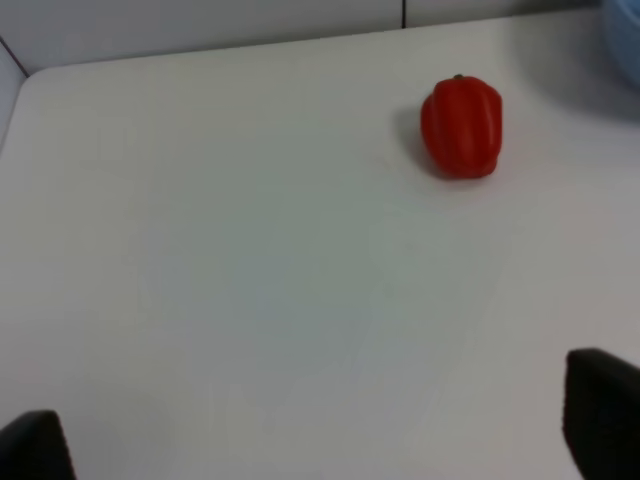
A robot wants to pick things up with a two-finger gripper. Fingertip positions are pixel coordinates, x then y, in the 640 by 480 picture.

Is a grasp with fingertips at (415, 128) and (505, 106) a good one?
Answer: Yes

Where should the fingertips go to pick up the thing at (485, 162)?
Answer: [[410, 126], [511, 122]]

